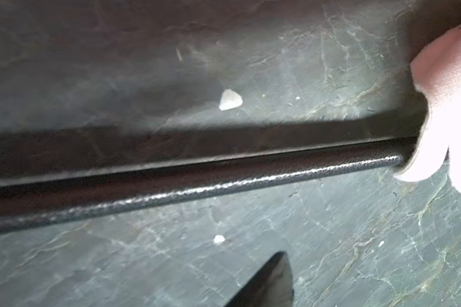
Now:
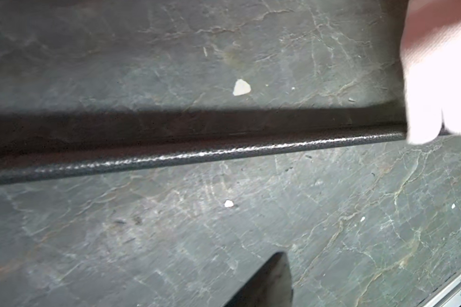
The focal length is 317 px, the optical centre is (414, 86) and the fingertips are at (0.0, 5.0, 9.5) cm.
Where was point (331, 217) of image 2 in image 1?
[344, 244]
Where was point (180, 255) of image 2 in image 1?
[161, 301]
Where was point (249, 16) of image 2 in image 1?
[237, 7]
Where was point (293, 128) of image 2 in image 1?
[298, 147]
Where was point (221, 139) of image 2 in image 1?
[205, 170]
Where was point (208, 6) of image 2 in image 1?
out of view
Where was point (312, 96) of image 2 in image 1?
[321, 107]
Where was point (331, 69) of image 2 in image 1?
[346, 72]
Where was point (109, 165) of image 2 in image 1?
[60, 214]
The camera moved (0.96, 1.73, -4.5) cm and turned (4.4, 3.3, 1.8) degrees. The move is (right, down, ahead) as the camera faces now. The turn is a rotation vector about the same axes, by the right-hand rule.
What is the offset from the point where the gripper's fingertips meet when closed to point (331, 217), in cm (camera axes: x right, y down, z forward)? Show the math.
In image 1: (344, 244)
Lens distortion: small
With the camera's turn undone = (344, 244) rotated by (-4.4, -3.3, -1.8) degrees = (327, 281)
Shift in y = 281 − 217 = 64 px
Pixels from centre = 281 − 86 = 195 px
Depth = (focal length × move down − pixels from centre × move ahead) / shift = (317 × 1.73 − 195 × (-4.5)) / 64 = (548.41 − (-877.5)) / 64 = 1425.91 / 64 = 22.3 cm
Right of the camera ≈ -5.8 cm
Down from the camera ≈ 8.7 cm
Offset = (right, down, depth) − fingertips = (-5.8, 8.7, 22.3) − (0.0, 5.0, 9.5) = (-5.8, 3.7, 12.8) cm
Is that point where the fingertips would close? no
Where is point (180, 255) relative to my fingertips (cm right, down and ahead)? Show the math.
In image 1: (161, 301)
Lens distortion: small
With the camera's turn undone = (161, 301) rotated by (-4.4, -3.3, -1.8) degrees = (121, 360)
Shift in y = 360 − 255 = 105 px
Pixels from centre = 360 − 86 = 274 px
Depth = (focal length × move down − pixels from centre × move ahead) / shift = (317 × 1.73 − 274 × (-4.5)) / 105 = (548.41 − (-1233)) / 105 = 1781.41 / 105 = 17.0 cm
Right of the camera ≈ -12.6 cm
Down from the camera ≈ 8.5 cm
Offset = (right, down, depth) − fingertips = (-12.6, 8.5, 17.0) − (0.0, 5.0, 9.5) = (-12.6, 3.5, 7.5) cm
Is that point where the fingertips would close? no
